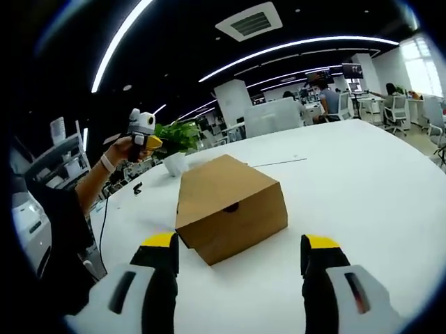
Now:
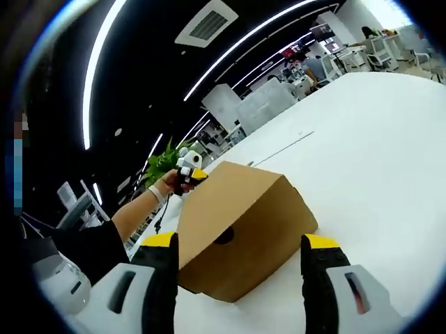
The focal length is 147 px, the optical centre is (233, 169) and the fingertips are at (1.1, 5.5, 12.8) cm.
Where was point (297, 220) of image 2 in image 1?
[276, 215]
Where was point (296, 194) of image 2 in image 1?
[281, 198]
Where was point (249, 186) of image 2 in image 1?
[248, 181]
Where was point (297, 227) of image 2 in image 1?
[274, 219]
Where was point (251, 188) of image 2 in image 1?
[250, 183]
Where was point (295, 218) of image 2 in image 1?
[275, 214]
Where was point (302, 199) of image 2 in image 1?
[284, 202]
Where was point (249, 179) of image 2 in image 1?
[248, 176]
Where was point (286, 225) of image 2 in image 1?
[268, 216]
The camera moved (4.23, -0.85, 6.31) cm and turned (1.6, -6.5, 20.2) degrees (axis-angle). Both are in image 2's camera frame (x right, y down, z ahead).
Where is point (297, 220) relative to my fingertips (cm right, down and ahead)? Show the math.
Match in image 1: (276, 215)
Lens distortion: too large to triangulate
Depth by eye ≈ 14.1 cm
Right of the camera ≈ 6.9 cm
Down from the camera ≈ 5.6 cm
Offset = (right, down, depth) - fingertips = (6.9, 5.6, 14.1) - (1.1, 5.5, 12.8) = (5.8, 0.1, 1.3) cm
Would closing now pinch that exact spot? no
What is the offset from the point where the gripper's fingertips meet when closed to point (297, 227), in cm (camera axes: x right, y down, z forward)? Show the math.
Match in image 1: (274, 219)
Lens distortion: too large to triangulate
Depth by eye ≈ 14.2 cm
Right of the camera ≈ 7.0 cm
Down from the camera ≈ 6.4 cm
Offset = (right, down, depth) - fingertips = (7.0, 6.4, 14.2) - (1.1, 5.5, 12.8) = (5.9, 0.9, 1.4) cm
Would closing now pinch that exact spot? no
